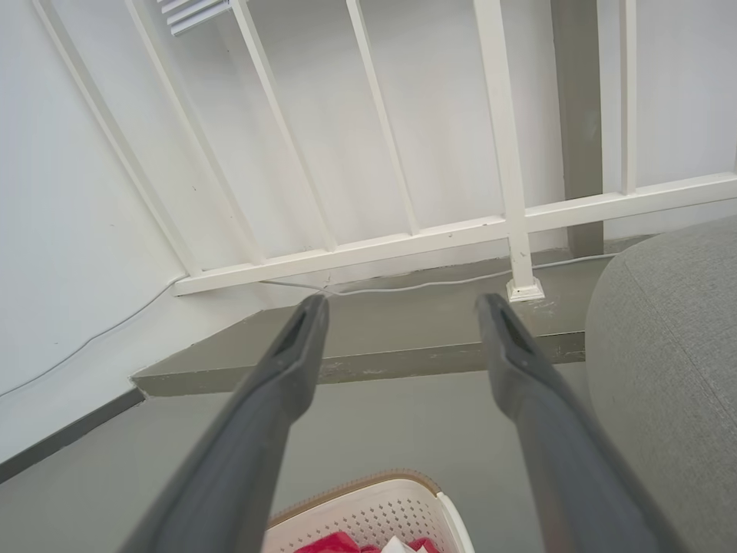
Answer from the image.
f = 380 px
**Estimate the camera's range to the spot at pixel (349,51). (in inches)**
around 33.3 inches

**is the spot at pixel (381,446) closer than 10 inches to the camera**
no

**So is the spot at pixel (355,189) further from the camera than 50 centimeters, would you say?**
yes

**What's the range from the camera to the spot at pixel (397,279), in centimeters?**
around 101.4 centimeters

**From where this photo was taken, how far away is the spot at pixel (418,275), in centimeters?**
around 99.8 centimeters

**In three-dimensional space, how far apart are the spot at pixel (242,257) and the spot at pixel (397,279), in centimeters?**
around 42.4 centimeters

